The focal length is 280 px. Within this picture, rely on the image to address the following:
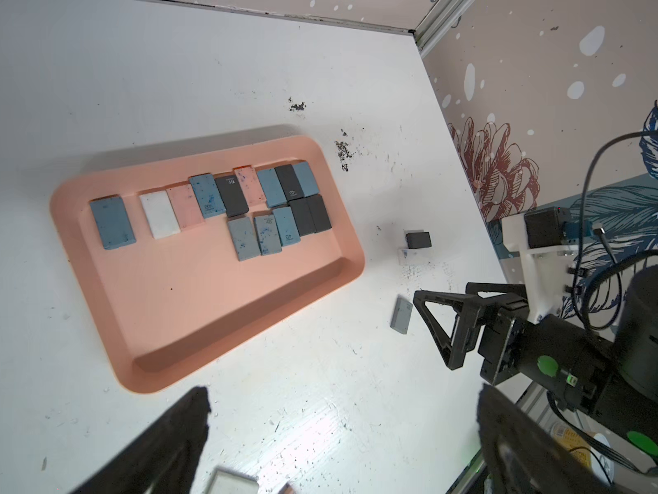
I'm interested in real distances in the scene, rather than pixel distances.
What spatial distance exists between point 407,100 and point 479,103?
169 millimetres

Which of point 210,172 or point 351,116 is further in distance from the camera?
point 351,116

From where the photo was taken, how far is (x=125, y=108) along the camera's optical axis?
1.015 feet

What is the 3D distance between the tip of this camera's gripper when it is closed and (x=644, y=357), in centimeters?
18.6

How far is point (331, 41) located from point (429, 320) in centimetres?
45.2

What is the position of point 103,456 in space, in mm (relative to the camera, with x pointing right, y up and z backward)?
(-193, -167, -249)

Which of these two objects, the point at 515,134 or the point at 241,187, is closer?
the point at 241,187

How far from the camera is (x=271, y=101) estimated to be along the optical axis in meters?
0.39

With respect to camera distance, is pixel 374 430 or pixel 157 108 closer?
pixel 157 108

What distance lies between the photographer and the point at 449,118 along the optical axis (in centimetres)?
63.3

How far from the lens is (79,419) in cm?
24.8

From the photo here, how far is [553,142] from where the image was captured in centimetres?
47.0

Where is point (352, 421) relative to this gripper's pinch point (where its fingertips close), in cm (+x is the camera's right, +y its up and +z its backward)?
(2.6, -15.7, -25.6)

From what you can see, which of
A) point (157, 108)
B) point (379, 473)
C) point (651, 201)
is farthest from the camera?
point (651, 201)

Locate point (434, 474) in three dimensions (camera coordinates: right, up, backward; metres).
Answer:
(0.149, -0.299, -0.390)

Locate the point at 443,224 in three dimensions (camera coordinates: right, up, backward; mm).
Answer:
(212, 39, -503)

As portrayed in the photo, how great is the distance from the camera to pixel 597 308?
48.7cm

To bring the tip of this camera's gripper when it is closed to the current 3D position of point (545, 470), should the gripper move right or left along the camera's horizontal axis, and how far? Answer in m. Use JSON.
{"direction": "right", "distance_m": 0.046}

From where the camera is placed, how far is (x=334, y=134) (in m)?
0.43

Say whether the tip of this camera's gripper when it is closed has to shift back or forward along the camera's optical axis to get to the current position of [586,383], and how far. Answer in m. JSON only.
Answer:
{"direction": "forward", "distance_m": 0.101}

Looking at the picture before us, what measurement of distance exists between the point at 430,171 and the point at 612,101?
27.2 centimetres

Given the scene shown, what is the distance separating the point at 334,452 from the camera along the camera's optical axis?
0.33 m

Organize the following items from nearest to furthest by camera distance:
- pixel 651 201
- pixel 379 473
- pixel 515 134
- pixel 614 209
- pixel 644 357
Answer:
pixel 644 357 < pixel 379 473 < pixel 651 201 < pixel 614 209 < pixel 515 134

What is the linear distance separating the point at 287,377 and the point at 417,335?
8.26 inches

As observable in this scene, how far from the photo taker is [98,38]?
12.26 inches

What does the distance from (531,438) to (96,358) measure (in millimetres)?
326

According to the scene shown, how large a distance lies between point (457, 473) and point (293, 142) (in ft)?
1.64
